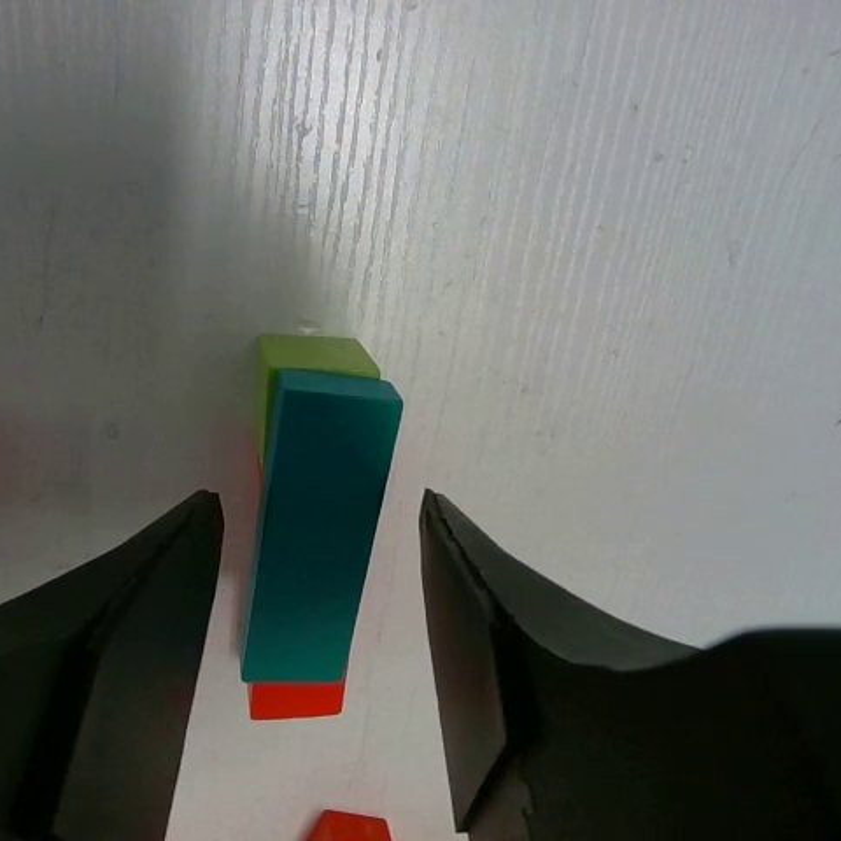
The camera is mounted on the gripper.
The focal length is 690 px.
If the items were listed from top to bottom as they appear in the image, would the red block at pixel (296, 699) come before the wood block tower? No.
Looking from the bottom of the picture upward, is the lime green block at pixel (305, 360) seen later than the wood block tower? Yes.
